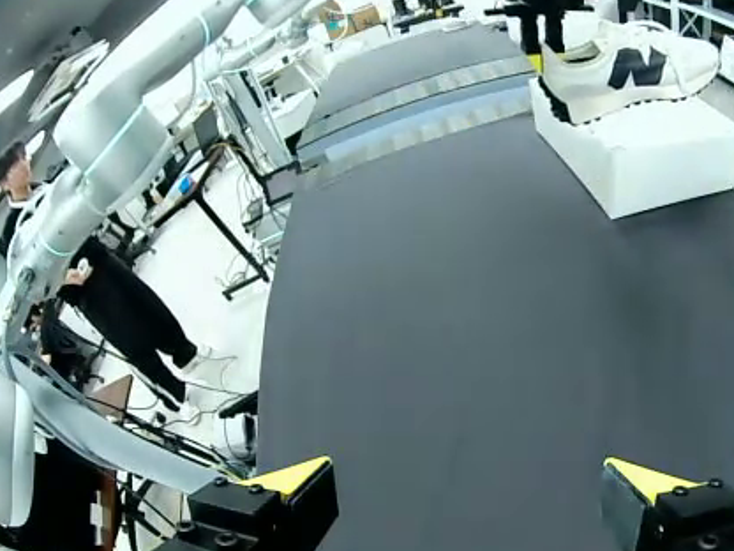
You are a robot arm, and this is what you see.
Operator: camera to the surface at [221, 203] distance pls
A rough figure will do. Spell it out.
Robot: three thousand six hundred forty-seven millimetres
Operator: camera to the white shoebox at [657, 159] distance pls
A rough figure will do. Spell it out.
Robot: four hundred thirty millimetres
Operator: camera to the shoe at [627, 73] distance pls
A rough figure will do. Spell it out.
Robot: three hundred forty millimetres
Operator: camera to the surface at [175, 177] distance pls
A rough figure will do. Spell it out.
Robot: four thousand twenty-five millimetres
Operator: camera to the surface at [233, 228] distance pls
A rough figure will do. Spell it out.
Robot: three thousand fifty-two millimetres
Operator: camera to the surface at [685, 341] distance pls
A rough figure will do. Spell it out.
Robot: three hundred forty-five millimetres
